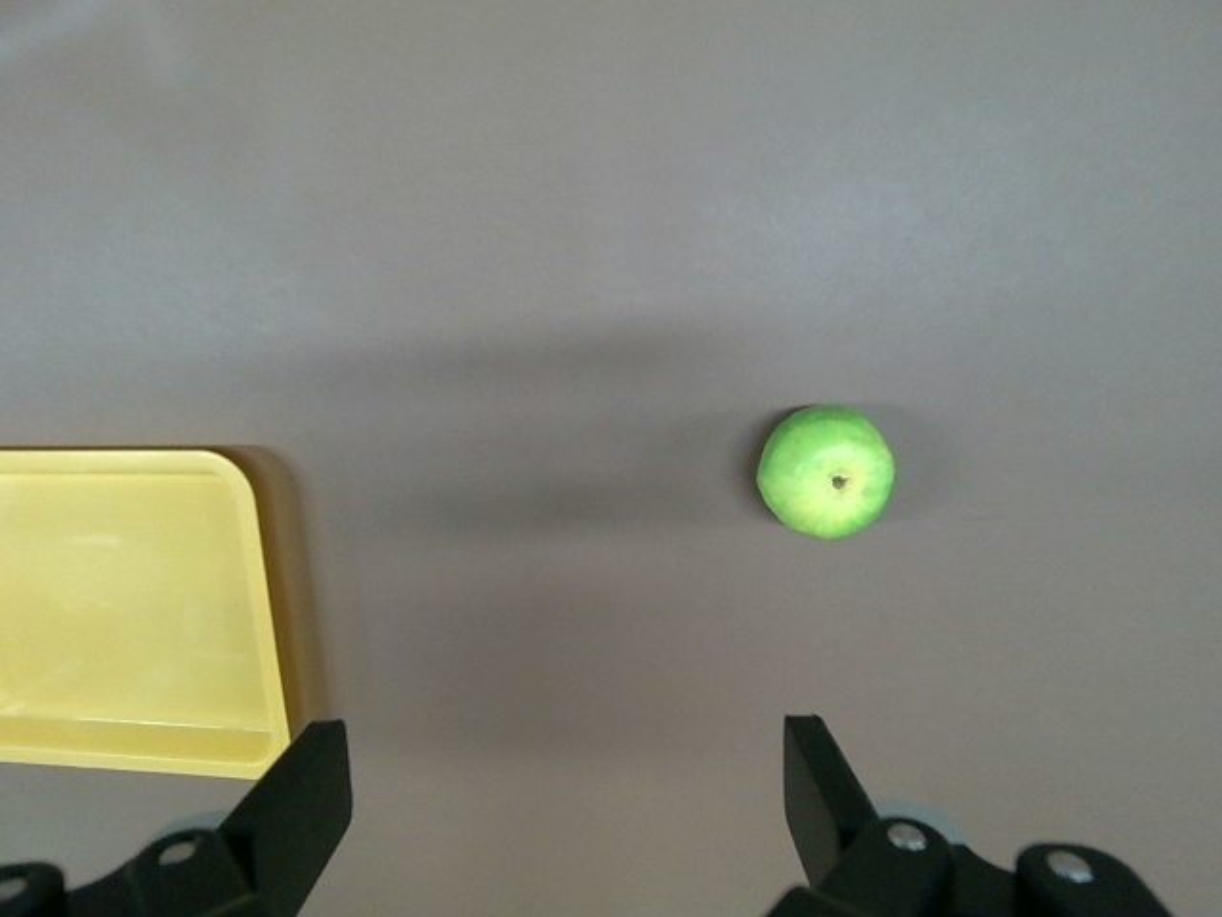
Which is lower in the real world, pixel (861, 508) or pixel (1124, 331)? Pixel (1124, 331) is lower.
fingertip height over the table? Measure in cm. The tips are 33.6 centimeters up.
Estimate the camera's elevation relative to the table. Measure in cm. It's 47.8 centimeters up.
